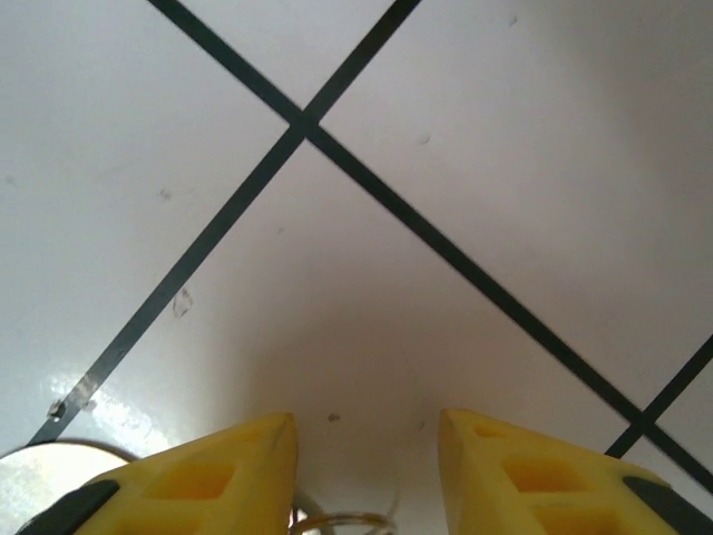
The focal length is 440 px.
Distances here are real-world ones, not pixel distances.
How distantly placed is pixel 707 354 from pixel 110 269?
0.431 ft

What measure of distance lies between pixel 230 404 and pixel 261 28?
0.077 meters

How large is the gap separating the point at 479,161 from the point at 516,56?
2.2 cm

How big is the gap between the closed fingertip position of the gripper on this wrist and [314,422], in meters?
0.011

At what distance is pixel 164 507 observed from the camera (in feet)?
0.193

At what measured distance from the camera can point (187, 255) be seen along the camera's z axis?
90 millimetres

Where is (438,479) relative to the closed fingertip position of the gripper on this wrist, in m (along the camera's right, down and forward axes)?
(0.016, 0.012, 0.005)

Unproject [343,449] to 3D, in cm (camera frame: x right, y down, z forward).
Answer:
(-0.3, 3.9, 9.6)

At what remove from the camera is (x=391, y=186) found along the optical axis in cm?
9.1

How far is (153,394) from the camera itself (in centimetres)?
9.3

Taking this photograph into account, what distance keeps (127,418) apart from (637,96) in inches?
5.01

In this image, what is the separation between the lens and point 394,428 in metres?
0.096

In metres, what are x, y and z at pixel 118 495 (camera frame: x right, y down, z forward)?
(-0.034, 0.032, 0.062)

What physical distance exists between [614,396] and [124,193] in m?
0.114

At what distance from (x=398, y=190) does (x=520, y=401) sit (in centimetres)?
5.4

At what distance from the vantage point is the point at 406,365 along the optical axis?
0.095 metres

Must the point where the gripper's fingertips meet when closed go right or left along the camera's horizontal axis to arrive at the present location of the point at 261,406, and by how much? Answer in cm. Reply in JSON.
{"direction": "left", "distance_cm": 2.2}

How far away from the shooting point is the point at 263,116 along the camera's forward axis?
0.088 metres

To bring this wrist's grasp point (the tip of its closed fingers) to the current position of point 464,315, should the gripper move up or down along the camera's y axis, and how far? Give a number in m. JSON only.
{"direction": "up", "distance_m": 0.025}

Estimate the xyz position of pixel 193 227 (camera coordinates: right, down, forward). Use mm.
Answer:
(-33, -9, 89)

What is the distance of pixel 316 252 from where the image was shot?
0.299 feet

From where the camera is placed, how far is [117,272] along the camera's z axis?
0.293 feet
